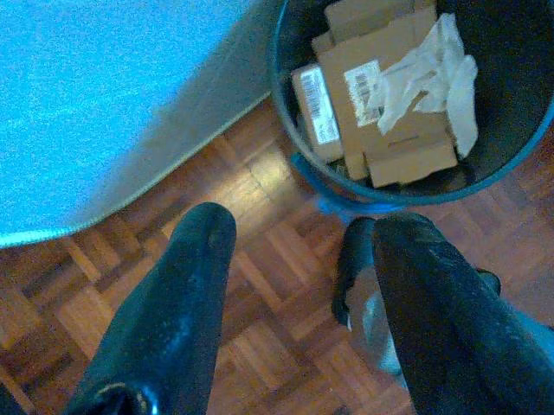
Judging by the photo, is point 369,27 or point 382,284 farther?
point 369,27

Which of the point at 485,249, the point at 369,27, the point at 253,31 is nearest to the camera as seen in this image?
the point at 253,31

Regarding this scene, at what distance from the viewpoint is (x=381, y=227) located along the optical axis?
0.099m

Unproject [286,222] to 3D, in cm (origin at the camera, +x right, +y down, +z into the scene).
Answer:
(1.4, 2.5, 61.5)

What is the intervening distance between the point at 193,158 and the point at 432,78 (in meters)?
0.395

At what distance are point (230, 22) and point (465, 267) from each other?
335 mm

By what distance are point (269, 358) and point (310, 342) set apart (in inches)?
3.07

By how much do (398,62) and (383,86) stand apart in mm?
33

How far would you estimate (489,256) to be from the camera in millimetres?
599

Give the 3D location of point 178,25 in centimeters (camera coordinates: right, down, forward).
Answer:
(-8.1, -14.8, 28.1)

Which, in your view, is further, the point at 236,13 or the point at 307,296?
the point at 307,296

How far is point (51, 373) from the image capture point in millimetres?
654

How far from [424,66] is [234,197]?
358 millimetres

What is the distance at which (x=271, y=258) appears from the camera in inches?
24.33

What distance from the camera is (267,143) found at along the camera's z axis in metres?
0.610

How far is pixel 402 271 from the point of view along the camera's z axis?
8.2 cm

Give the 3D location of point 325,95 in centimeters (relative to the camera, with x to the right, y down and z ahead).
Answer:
(5.9, -14.1, 43.6)

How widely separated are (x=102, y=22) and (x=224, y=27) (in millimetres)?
137

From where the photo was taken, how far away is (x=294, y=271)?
61.6 cm

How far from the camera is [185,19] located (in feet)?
0.921

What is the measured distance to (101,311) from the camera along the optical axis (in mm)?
641

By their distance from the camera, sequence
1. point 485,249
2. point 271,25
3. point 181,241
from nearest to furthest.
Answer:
1. point 181,241
2. point 271,25
3. point 485,249
